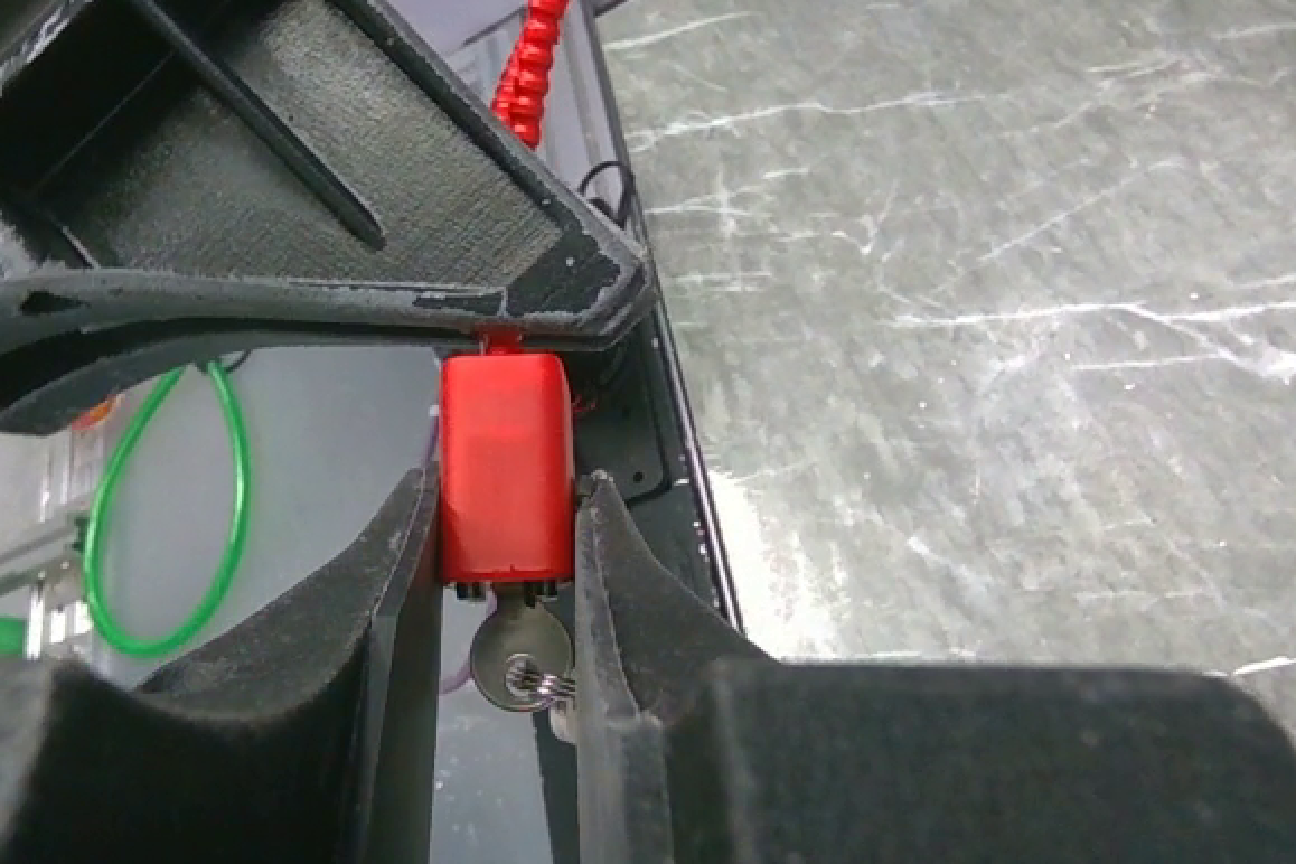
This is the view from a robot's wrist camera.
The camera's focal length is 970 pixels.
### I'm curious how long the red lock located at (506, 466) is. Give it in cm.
The overall length of the red lock located at (506, 466) works out to 3.0 cm.

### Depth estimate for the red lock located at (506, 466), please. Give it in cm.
The range from the camera to the red lock located at (506, 466) is 12.8 cm.

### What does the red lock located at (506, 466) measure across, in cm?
Side to side, the width of the red lock located at (506, 466) is about 1.8 cm.

